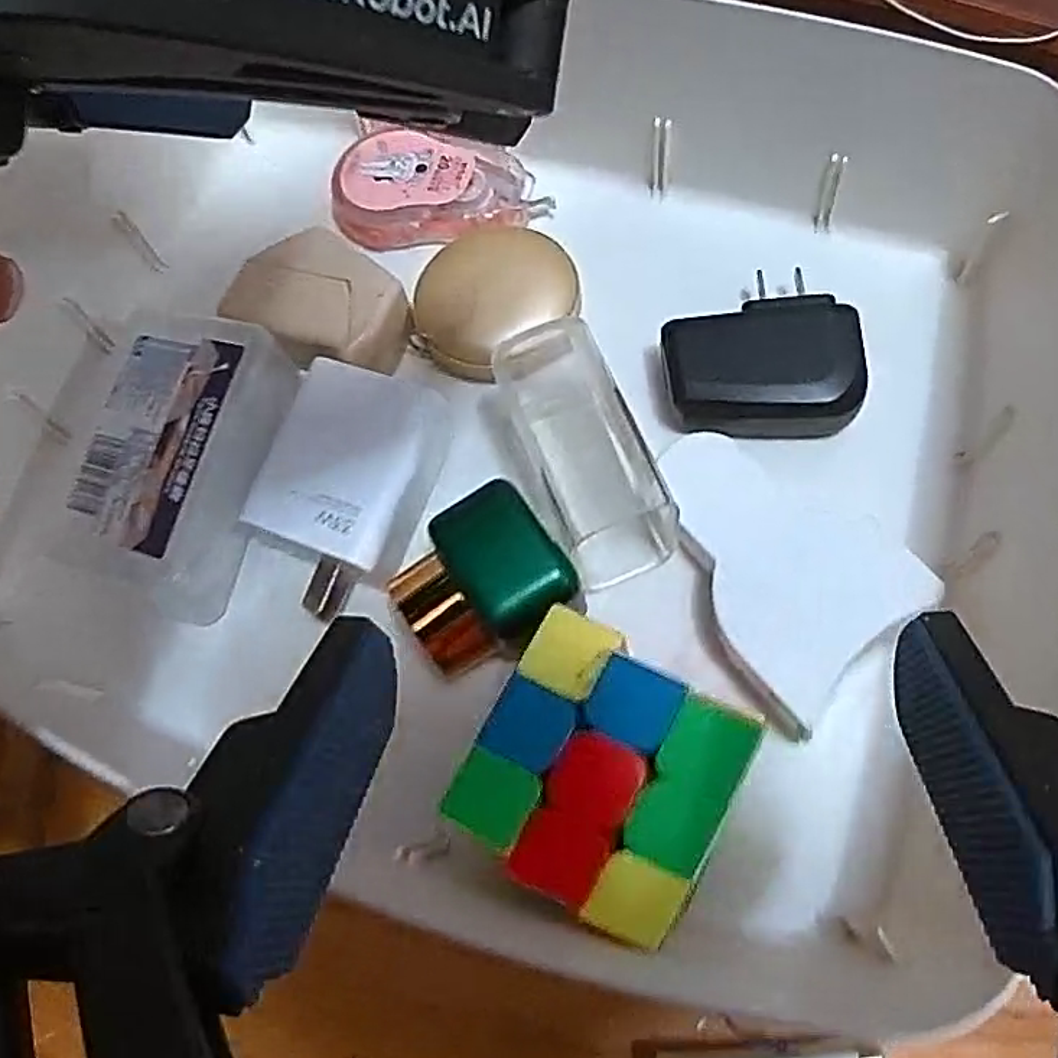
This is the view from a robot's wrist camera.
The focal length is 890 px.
[request] A robot ignoring depth compares the image sizes of the pink tape dispenser and the colour cube seen at (601, 785). Would it overestimate or underestimate the true size of the colour cube seen at (601, 785) relative to the pink tape dispenser?
[1] overestimate
[2] underestimate
[reply] 1
[request] If this image had been mistakenly mirrored left-to-right, on which side of the pink tape dispenser would the black plug adapter appear, right or left?
[1] right
[2] left
[reply] 2
[request] If the picture were rotated 90 degrees to the left, would the black plug adapter sit below or above the green block seen at (507, 554)?
[1] above
[2] below
[reply] 1
[request] If this photo were placed immediately to the right of another photo, would the white charger be closer to the join than to this photo's outer edge?
[1] no
[2] yes
[reply] 2
[request] To drag the white charger toward the middle of the image, which side of it do you hold, right or left?
[1] right
[2] left
[reply] 1
[request] If the arm was aimed at the gold round compact but stopped at the white card seen at (817, 591), on which side of its target did it miss, right or left?
[1] left
[2] right
[reply] 2
